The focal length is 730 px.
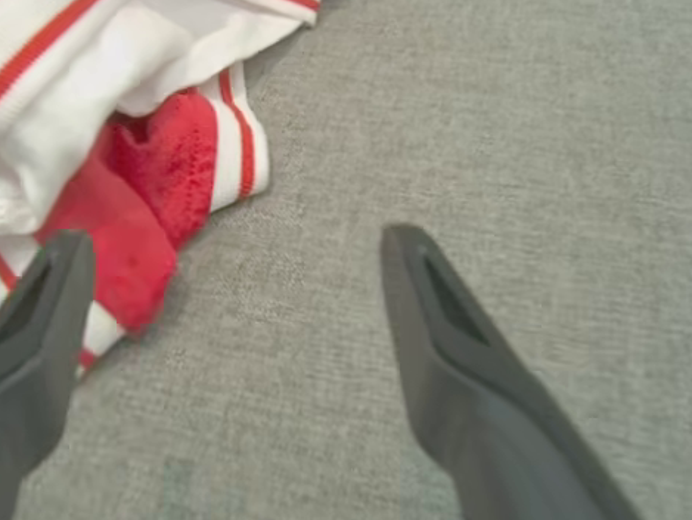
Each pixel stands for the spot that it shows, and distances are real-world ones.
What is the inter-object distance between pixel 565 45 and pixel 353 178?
85 mm

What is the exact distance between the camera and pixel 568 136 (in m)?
0.203

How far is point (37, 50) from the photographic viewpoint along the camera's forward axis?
141 millimetres

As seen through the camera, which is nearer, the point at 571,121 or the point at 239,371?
the point at 239,371

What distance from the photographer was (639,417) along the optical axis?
0.154 metres

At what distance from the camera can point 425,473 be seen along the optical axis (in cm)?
14.6

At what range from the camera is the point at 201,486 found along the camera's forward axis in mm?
143

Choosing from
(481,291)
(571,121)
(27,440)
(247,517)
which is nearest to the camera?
(27,440)

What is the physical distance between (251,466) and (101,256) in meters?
0.053

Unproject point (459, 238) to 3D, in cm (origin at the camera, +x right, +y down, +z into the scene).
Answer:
(2.6, -0.6, 18.0)

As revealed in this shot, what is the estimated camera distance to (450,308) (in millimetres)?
95

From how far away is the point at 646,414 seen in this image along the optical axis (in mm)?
155

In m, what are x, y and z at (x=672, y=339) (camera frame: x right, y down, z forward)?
(0.065, 0.015, 0.165)

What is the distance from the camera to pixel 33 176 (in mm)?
140

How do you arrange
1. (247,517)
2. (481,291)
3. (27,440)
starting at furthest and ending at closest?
1. (481,291)
2. (247,517)
3. (27,440)

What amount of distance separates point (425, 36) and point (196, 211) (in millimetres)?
102

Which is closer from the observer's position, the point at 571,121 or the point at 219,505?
the point at 219,505

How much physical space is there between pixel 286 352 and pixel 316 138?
0.068m

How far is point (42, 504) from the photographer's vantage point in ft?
0.461

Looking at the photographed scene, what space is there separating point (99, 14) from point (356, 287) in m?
0.086

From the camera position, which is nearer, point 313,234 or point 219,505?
point 219,505

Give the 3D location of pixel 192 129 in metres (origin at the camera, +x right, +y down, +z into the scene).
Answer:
(-0.038, -0.033, 0.179)
